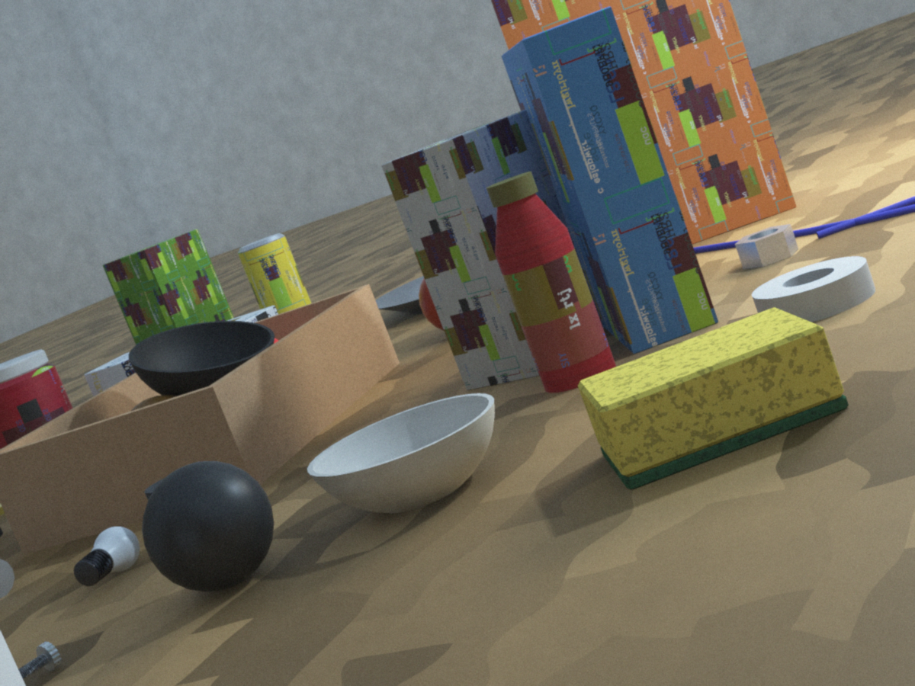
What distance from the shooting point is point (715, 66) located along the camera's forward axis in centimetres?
115.7

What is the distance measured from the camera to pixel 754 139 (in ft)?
3.83

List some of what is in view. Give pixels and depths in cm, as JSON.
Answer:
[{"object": "box", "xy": [611, 181], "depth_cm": 82.9}, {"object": "bottle", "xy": [547, 287], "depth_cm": 80.5}]

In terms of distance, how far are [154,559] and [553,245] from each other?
310 millimetres

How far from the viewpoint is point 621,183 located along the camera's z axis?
0.83m

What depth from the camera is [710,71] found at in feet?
3.80

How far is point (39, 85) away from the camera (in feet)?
16.52

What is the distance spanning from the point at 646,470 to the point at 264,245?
839 mm

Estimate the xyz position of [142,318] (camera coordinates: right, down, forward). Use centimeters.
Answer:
(-35.2, -2.7, 145.4)

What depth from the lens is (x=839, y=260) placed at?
80.5 centimetres

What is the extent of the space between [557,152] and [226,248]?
4.45 m

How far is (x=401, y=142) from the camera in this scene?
4655 millimetres

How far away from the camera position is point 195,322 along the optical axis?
4.795ft

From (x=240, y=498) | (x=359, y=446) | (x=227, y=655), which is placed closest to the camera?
(x=227, y=655)

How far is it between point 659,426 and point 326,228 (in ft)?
11.54

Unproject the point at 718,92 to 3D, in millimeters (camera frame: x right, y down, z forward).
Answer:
(233, -224, 1161)

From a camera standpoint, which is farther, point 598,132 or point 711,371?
point 598,132
